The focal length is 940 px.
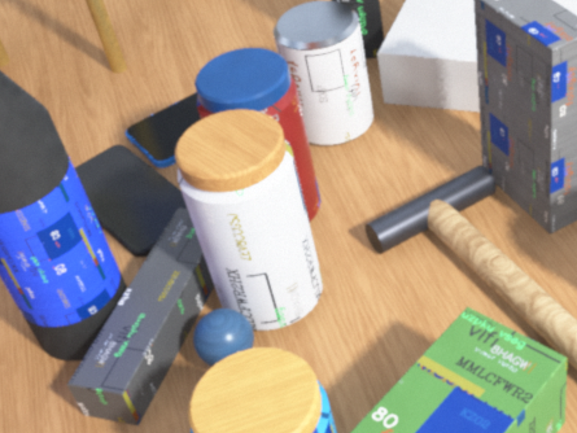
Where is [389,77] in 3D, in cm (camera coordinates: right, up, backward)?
(9.3, 12.8, -86.2)

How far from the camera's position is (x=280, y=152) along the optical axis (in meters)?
0.62

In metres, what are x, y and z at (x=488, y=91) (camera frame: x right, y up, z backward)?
(0.154, 0.097, -0.718)

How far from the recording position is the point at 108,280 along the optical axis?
69.7 cm

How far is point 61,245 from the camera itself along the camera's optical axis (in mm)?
650

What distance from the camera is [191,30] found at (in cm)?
104.5

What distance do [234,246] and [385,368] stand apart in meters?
0.14

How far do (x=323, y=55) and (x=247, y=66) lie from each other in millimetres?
96

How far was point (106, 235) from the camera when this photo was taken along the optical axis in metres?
0.82

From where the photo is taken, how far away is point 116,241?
0.81m

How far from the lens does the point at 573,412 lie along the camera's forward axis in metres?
0.60

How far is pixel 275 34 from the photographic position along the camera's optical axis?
804mm

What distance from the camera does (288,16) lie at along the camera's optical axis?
2.680ft

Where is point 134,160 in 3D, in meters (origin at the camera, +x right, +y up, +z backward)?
(-0.140, 0.051, -0.876)

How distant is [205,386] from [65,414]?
185mm
